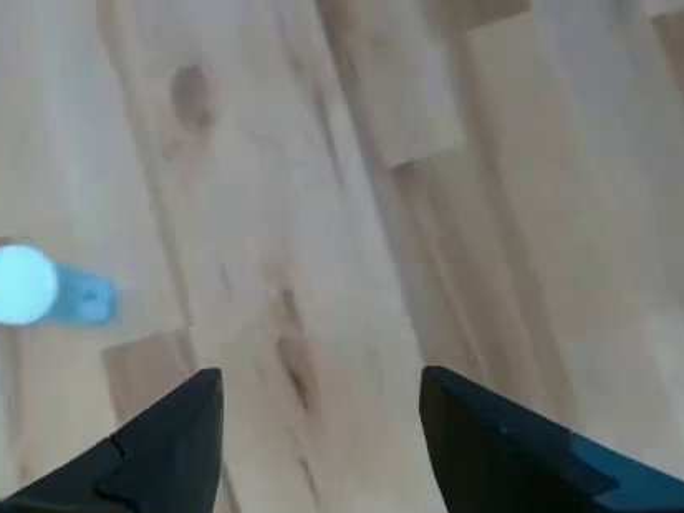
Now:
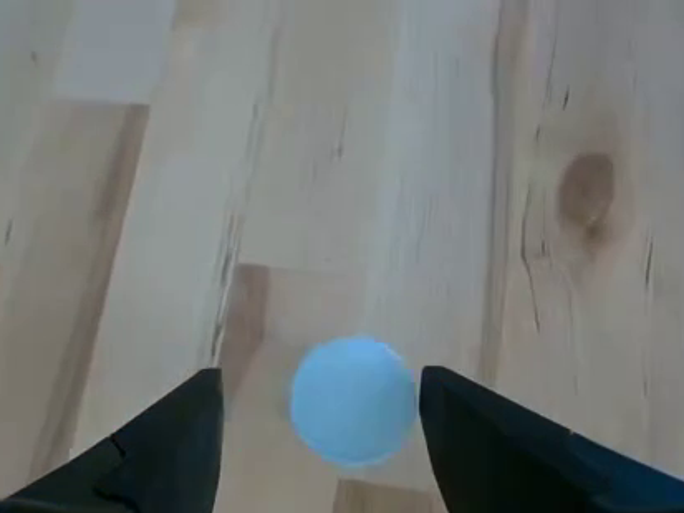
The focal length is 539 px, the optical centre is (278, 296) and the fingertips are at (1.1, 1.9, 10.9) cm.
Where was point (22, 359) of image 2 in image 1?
out of view
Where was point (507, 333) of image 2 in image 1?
[173, 216]
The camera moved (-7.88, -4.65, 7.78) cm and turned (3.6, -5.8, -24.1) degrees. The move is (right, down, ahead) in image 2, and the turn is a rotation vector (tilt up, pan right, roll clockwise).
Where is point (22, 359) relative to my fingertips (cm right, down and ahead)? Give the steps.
Match in image 1: out of view, so can't triangulate
Estimated depth ≈ 18.7 cm
Right of the camera = (x − centre x) × depth / focal length = (22 − 278) × 18.7 / 539 = -8.9 cm
Down from the camera = (y − centre y) × depth / focal length = (359 − 296) × 18.7 / 539 = 2.2 cm
From the fingertips = (right, down, depth) − fingertips = (-8.9, 2.2, 18.7) − (1.1, 1.9, 10.9) = (-10.0, 0.3, 7.8) cm
Between the fingers? no
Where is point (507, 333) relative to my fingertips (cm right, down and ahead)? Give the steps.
Match in image 1: (173, 216)
Lens distortion: small
Without the rotation = (173, 216) rotated by (-3.6, 5.8, 24.1) degrees = (262, 226)
Shift in x = 262 − 507 = -245 px
Pixels from centre = 262 − 278 = -16 px
Depth = (focal length × move right − pixels from centre × move ahead) / shift = (539 × (-7.88) − (-16) × 7.78) / (-245) = (-4247.32 − (-124.48)) / (-245) = -4122.84 / (-245) = 16.8 cm
Right of the camera = (x − centre x) × depth / focal length = (507 − 278) × 16.8 / 539 = 7.1 cm
Down from the camera = (y − centre y) × depth / focal length = (333 − 296) × 16.8 / 539 = 1.2 cm
From the fingertips = (right, down, depth) − fingertips = (7.1, 1.2, 16.8) − (1.1, 1.9, 10.9) = (6.0, -0.7, 5.9) cm
Between the fingers? no
